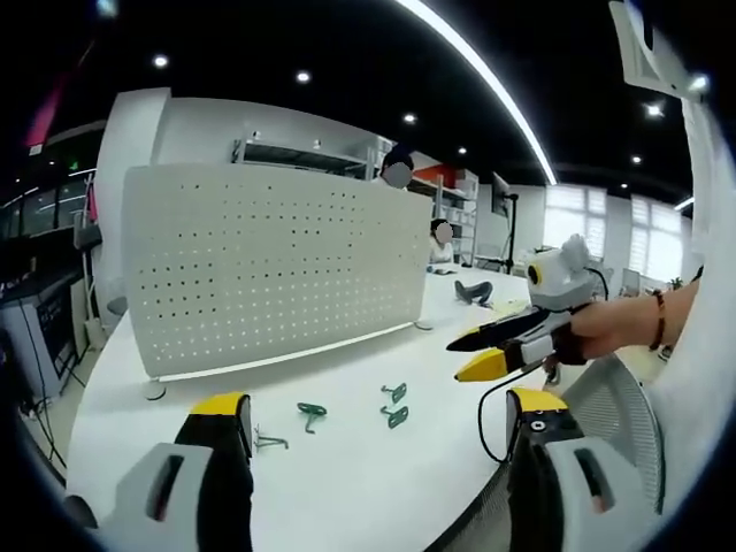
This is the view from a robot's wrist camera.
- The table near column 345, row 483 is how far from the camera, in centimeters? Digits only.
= 20.4
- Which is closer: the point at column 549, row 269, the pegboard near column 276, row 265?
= point at column 549, row 269
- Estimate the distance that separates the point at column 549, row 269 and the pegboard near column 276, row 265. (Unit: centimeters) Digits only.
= 41.4
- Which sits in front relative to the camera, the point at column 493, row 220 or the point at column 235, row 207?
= point at column 235, row 207
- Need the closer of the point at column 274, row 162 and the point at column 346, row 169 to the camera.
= point at column 274, row 162
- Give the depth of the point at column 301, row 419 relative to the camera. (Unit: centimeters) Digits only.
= 30.5
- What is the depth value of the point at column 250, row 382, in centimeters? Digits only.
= 36.7
